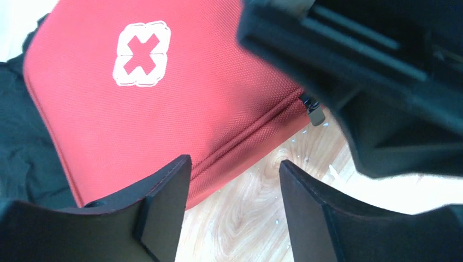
If you compare the zip slider and the black cloth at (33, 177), the one nearest the gripper jaws is the zip slider.
